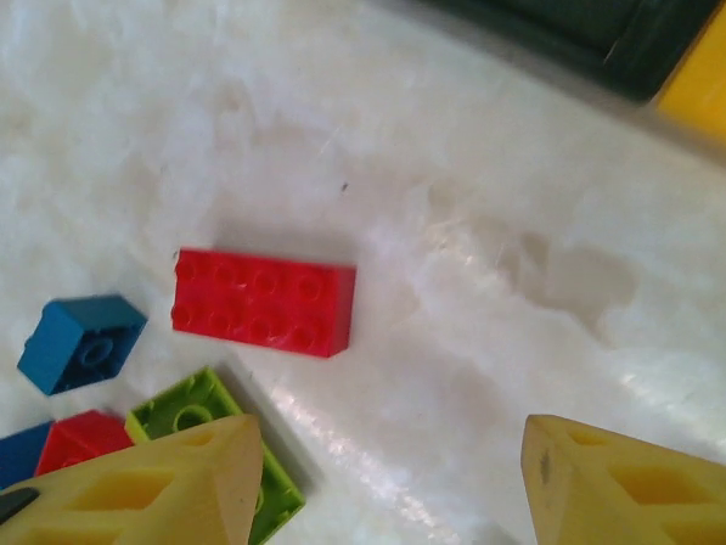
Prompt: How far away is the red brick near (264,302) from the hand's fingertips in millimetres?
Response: 88

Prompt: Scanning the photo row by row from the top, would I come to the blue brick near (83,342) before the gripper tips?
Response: yes

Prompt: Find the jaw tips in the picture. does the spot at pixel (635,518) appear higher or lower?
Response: lower

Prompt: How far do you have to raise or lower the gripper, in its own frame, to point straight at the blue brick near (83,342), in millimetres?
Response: 35 down

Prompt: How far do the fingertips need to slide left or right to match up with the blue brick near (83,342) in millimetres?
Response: 116 left

